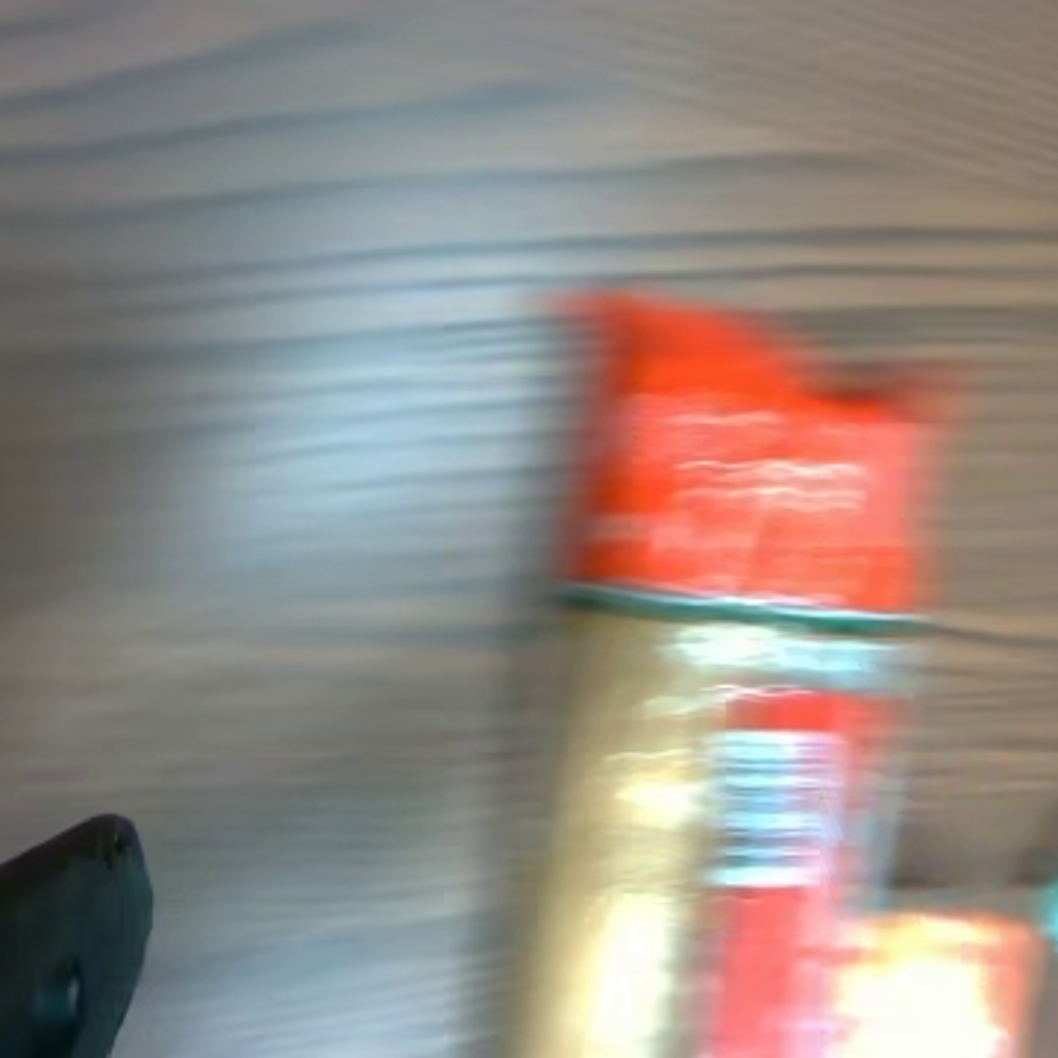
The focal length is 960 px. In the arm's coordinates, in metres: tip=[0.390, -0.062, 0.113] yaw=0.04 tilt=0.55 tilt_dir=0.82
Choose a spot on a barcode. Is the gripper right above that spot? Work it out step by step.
Barcode: at (780, 765)
Going straight down, the gripper lands at: (404, 646)
Gap right in the picture: about 0.070 m
Gap up in the picture: about -0.024 m
Picture right, in the arm's axes = (cos(yaw), sin(yaw)) = (cos(0.04), sin(0.04)) = (0.999, 0.040)
Picture up, in the arm's axes = (-sin(yaw), cos(yaw)) = (-0.040, 0.999)
Move = gap right * picture right + gap up * picture up = 0.070 * (0.999, 0.040) + (-0.024) * (-0.040, 0.999) = (0.071, -0.021) m
Target = tip + move = (0.390, -0.062) + (0.071, -0.021) = (0.461, -0.083) m
Distance to move = sqrt(0.071^2 + (-0.021)^2) = 0.074 m
Lined up (within 0.02 m)? 0.074 >= 0.02, so no
